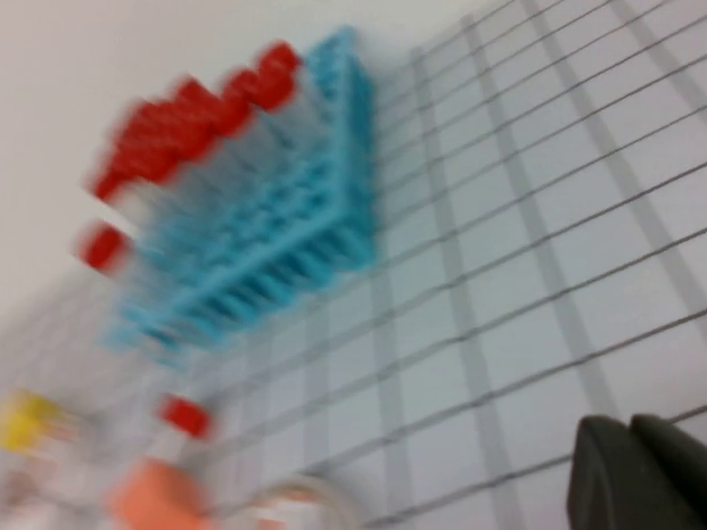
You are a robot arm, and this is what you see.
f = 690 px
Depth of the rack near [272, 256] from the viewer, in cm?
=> 42.0 cm.
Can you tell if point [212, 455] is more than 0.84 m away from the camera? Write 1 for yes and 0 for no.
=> 0
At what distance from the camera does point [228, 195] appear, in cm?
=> 47.2 cm.
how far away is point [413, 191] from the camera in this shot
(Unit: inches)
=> 18.0 in.
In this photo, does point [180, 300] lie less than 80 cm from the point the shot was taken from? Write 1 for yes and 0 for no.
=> 1
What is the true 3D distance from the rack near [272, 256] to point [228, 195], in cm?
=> 7.6 cm.
